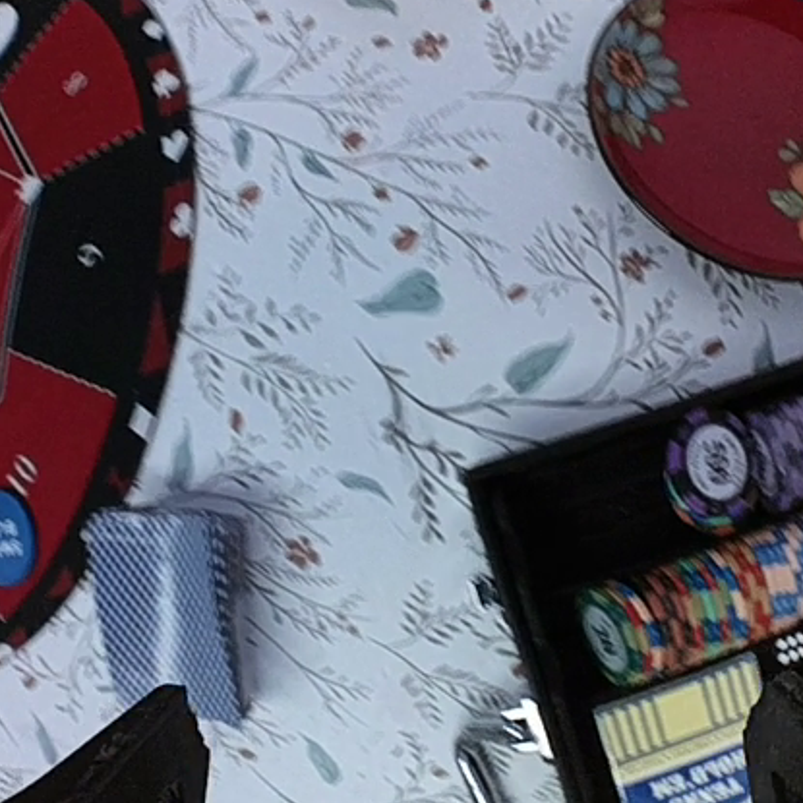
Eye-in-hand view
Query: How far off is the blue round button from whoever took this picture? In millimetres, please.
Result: 265 mm
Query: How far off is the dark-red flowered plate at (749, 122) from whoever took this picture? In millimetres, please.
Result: 262 mm
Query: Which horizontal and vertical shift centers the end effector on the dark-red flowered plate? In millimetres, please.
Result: Right: 126 mm, up: 84 mm
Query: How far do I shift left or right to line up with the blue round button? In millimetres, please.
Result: Left: 230 mm
